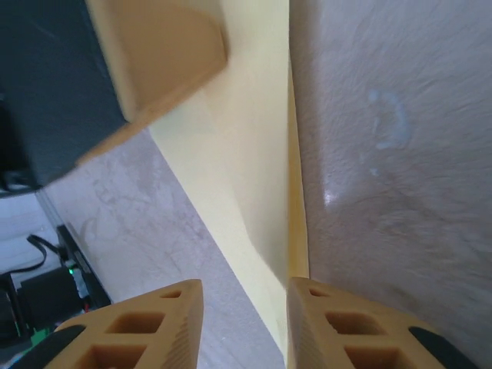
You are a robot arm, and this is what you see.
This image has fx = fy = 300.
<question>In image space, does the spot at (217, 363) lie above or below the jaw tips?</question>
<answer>below</answer>
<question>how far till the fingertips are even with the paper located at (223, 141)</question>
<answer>4.4 centimetres</answer>
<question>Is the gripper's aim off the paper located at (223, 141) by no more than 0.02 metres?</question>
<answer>no</answer>
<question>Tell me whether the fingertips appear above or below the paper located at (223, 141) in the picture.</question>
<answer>below</answer>
